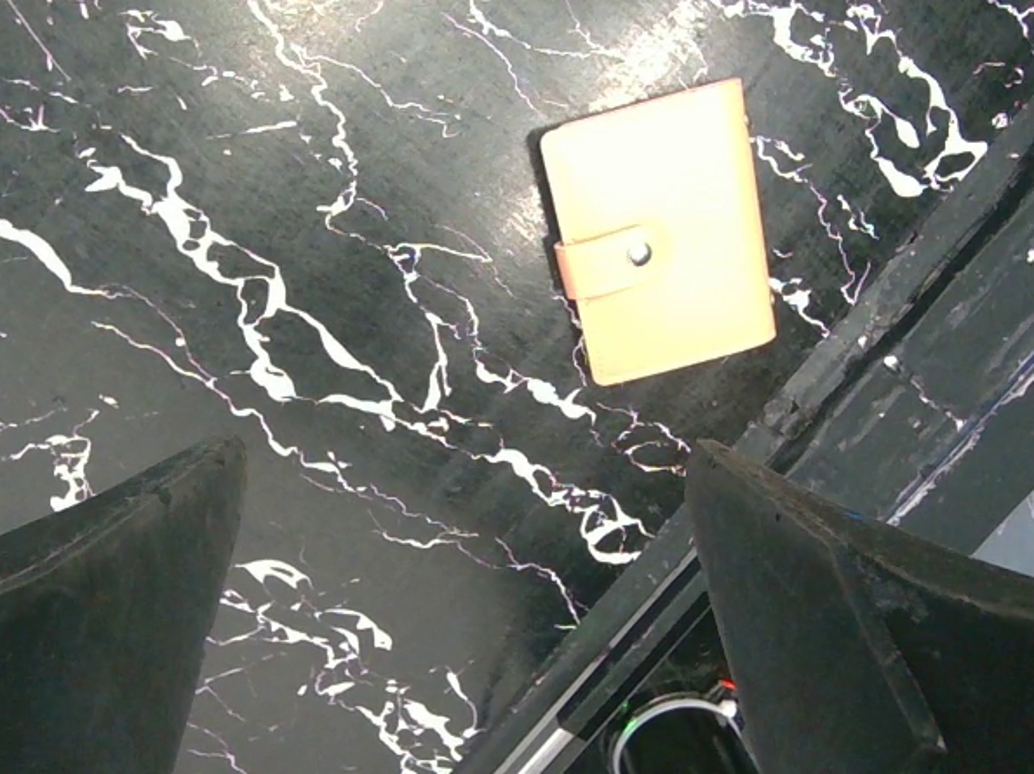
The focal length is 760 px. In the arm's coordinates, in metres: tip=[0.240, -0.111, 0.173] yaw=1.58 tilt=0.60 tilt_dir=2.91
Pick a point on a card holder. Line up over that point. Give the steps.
Card holder: pixel (651, 181)
Going straight down, the gripper lands at: (400, 291)
Offset right in the picture ≈ 0.094 m
Offset up in the picture ≈ 0.043 m
Picture right, in the arm's axes = (cos(yaw), sin(yaw)) = (cos(1.58), sin(1.58)) = (-0.009, 1.000)
Picture up, in the arm's axes = (-sin(yaw), cos(yaw)) = (-1.000, -0.009)
Move = offset right × picture right + offset up × picture up = 0.094 × (-0.009, 1.000) + 0.043 × (-1.000, -0.009) = (-0.044, 0.094) m
Target = tip + move = (0.240, -0.111) + (-0.044, 0.094) = (0.196, -0.017) m
Distance to move = √((-0.044)² + 0.094²) = 0.104 m
Lined up to begin with (within 0.02 m)? 0.104 ≥ 0.02, so no
